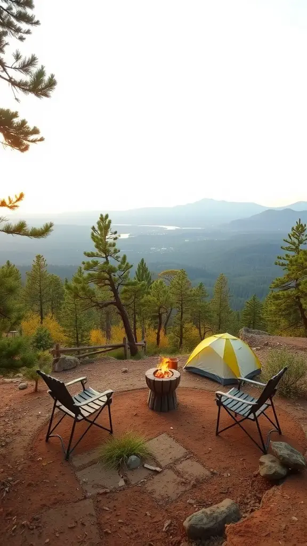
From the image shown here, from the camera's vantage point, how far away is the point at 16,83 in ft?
16.0

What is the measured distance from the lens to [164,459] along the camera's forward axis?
475cm

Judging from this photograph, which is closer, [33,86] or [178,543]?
[178,543]

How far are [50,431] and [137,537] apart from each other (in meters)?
2.46

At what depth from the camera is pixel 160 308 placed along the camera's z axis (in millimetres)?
26766

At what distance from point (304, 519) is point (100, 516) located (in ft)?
8.12

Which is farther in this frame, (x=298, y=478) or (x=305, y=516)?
(x=298, y=478)

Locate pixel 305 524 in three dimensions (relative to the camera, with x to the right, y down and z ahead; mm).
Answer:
(1725, 2859, 3328)

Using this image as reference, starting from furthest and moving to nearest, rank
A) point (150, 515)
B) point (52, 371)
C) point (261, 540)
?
point (52, 371) > point (150, 515) > point (261, 540)

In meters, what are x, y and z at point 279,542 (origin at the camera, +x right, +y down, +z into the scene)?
(1.32, 2.83, 3.08)

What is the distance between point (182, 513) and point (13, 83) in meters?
6.90

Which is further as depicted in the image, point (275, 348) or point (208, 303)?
point (208, 303)

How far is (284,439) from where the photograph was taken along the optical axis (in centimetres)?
536

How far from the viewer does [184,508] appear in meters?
3.84

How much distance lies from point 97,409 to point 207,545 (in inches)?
98.1

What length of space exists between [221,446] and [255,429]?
0.98 m

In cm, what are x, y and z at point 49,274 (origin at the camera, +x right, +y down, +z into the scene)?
(-1100, 14, 3088)

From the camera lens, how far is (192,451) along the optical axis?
16.3 feet

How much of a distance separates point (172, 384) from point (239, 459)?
1.82 metres

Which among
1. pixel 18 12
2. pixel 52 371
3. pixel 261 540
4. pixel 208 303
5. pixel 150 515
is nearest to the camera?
pixel 261 540

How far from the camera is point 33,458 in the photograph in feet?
15.9

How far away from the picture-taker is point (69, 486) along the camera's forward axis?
422 centimetres

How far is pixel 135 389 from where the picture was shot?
7.54 meters
